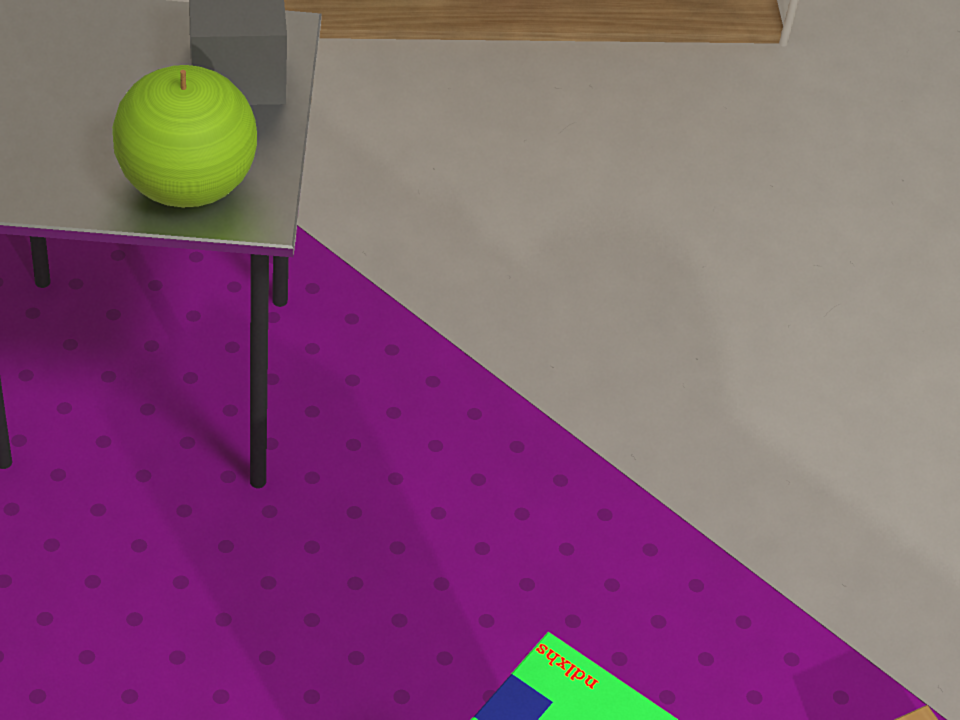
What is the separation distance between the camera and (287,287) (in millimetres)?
1241

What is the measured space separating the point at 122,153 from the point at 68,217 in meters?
0.045

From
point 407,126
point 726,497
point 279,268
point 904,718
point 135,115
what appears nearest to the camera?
point 135,115

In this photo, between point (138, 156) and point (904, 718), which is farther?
point (904, 718)

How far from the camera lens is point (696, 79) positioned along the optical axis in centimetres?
239.3

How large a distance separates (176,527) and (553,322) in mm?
1039

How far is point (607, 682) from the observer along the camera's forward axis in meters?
0.889

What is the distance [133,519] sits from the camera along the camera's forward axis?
1148 mm

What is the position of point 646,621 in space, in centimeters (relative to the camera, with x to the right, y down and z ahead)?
(8.7, 13.7, 113.5)

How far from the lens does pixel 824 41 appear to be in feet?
8.039

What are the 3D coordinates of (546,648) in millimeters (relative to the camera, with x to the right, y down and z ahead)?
(28, 120, 897)

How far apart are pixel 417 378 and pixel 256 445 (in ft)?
0.408

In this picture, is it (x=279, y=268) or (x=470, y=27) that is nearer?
(x=279, y=268)

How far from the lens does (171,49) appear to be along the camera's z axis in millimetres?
1075

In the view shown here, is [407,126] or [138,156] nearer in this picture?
[138,156]

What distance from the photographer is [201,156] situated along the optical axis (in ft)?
3.175

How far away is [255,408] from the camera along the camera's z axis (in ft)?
3.653

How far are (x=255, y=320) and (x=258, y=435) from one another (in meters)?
0.093

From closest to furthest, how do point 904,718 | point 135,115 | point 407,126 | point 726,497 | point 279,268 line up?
point 135,115, point 904,718, point 279,268, point 726,497, point 407,126

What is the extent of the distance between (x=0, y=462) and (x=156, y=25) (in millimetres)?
252

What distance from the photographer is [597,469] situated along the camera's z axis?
1.195 metres

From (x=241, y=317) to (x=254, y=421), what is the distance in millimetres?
134

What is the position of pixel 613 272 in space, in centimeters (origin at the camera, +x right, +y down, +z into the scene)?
(13.6, -8.9, 220.1)
